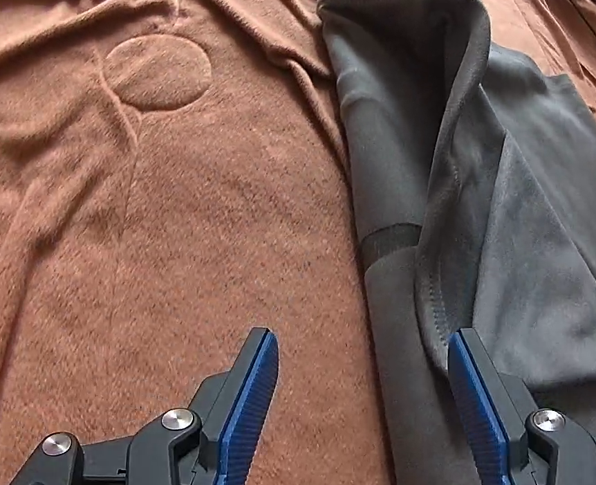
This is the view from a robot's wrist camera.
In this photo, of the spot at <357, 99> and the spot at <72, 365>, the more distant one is the spot at <357, 99>.
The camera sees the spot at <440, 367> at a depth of 0.161 m.
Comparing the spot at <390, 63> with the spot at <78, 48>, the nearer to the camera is the spot at <78, 48>.
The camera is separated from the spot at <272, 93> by 0.215 m.
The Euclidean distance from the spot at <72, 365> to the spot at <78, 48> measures 0.147 m.
